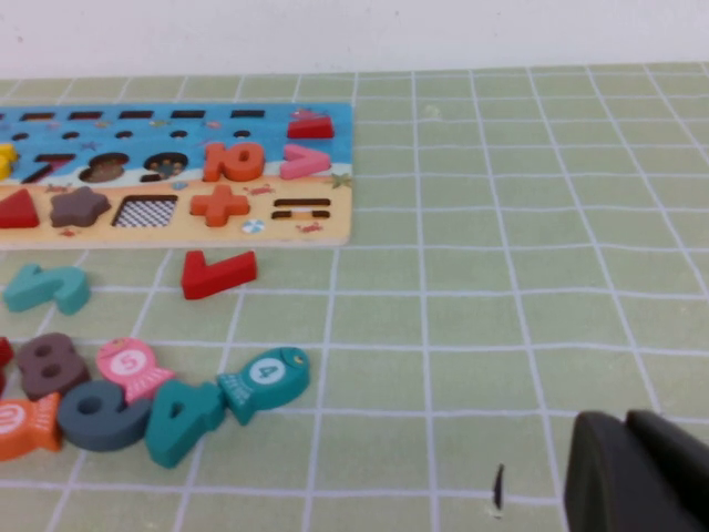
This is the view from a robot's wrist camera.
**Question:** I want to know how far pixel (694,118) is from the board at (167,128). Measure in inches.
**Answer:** roughly 16.5 in

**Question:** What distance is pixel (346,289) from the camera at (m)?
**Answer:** roughly 0.374 m

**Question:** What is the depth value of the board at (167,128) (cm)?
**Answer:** roughly 53.2 cm

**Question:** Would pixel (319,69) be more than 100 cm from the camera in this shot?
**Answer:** no

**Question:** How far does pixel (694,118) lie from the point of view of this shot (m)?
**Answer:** roughly 0.540 m

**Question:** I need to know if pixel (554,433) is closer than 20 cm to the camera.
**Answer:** no

